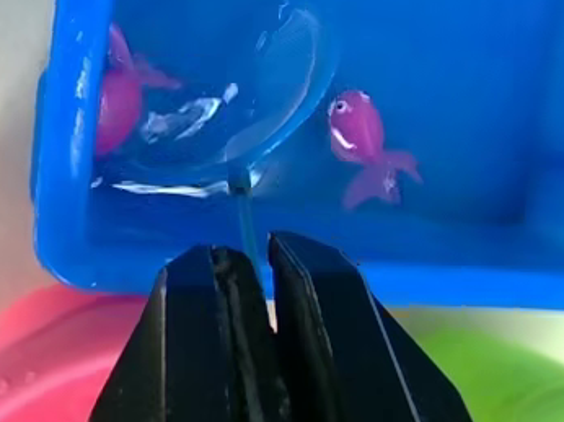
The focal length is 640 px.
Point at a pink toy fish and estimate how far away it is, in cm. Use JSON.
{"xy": [354, 121], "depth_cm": 19.5}
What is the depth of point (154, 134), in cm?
18.7
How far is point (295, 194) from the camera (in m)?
0.20
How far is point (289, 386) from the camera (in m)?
0.07
